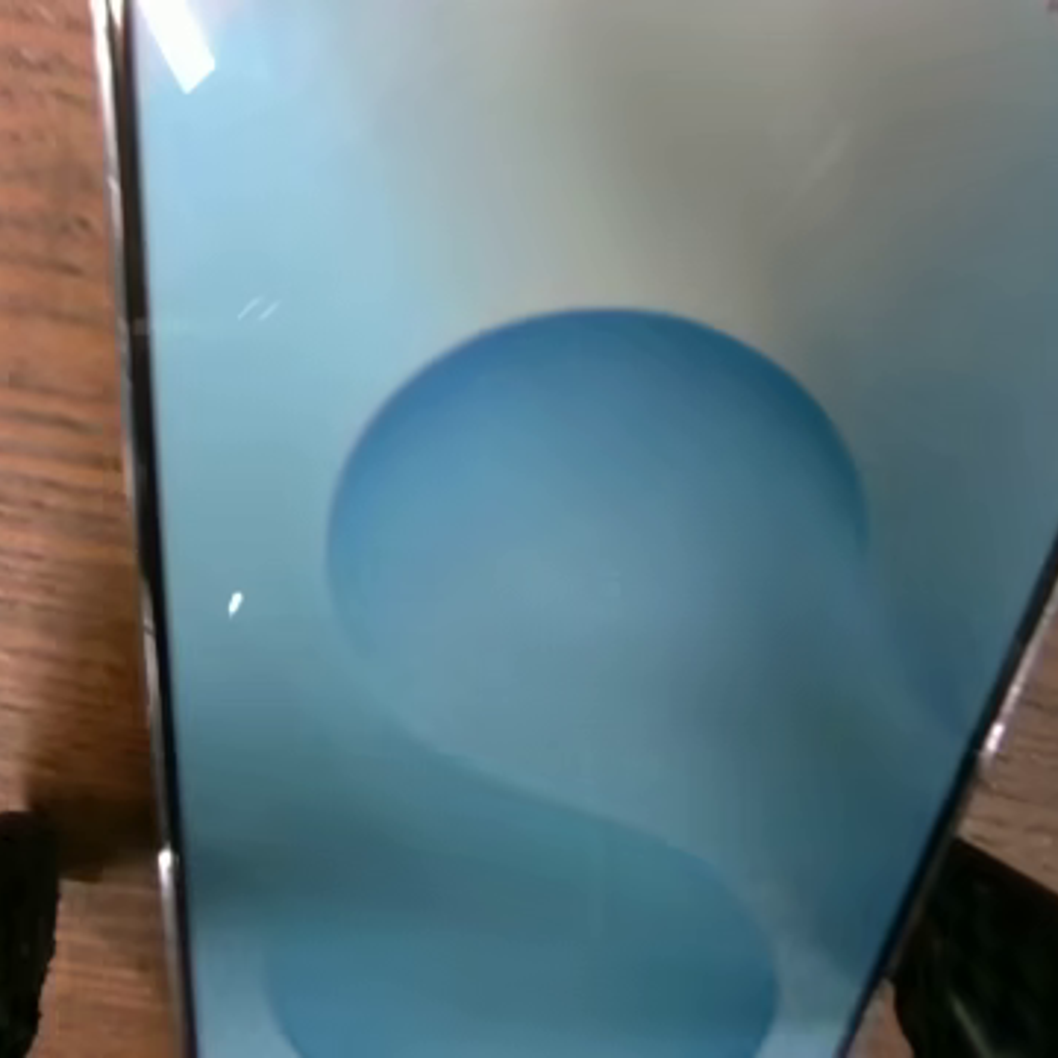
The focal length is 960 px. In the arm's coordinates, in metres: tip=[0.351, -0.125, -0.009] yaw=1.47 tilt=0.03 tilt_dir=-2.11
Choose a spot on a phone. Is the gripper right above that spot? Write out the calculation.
Phone: pixel (650, 298)
Where the gripper would land: (471, 868)
Error right in the image ≈ 0.012 m
Error up in the image ≈ 0.058 m
Image right, in the arm's axes = (cos(yaw), sin(yaw)) = (cos(1.47), sin(1.47)) = (0.101, 0.995)
Image up, in the arm's axes = (-sin(yaw), cos(yaw)) = (-0.995, 0.101)
Move = error right * image right + error up * image up = 0.012 * (0.101, 0.995) + 0.058 * (-0.995, 0.101) = (-0.056, 0.018) m
Target = tip + move = (0.351, -0.125) + (-0.056, 0.018) = (0.295, -0.107) m
Distance to move = sqrt((-0.056)^2 + 0.018^2) = 0.059 m
Lined up (within 0.02 m)? 0.059 >= 0.02, so no
